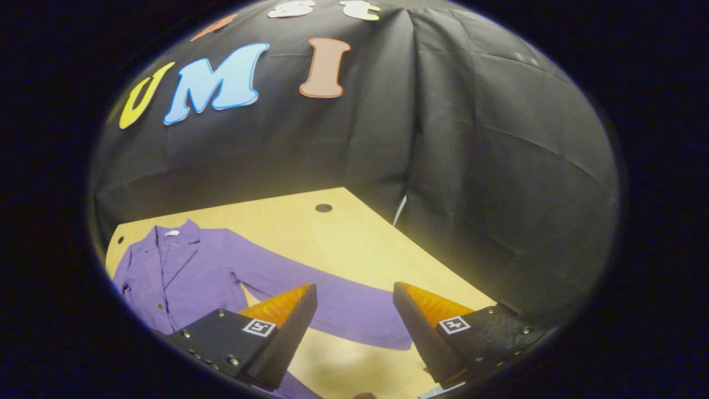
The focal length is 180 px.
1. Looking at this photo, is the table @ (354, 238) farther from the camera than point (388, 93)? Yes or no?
no
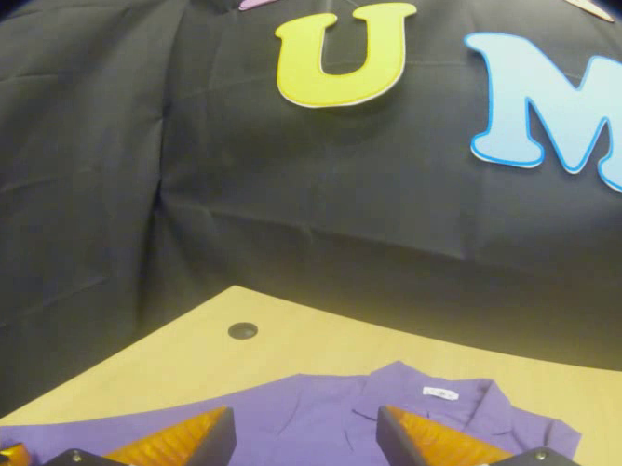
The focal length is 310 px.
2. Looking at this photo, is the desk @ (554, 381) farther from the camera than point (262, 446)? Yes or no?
yes
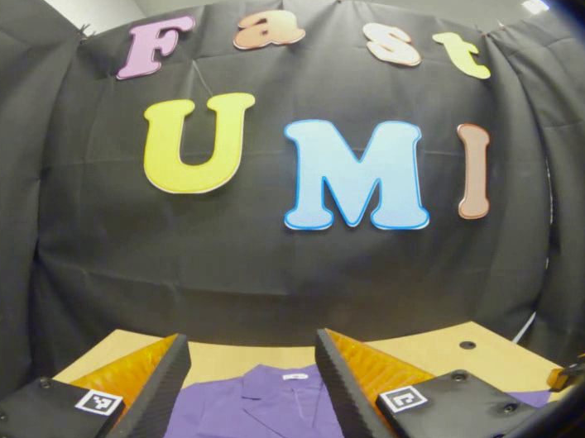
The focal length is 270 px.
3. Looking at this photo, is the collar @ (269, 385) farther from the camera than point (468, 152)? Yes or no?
no
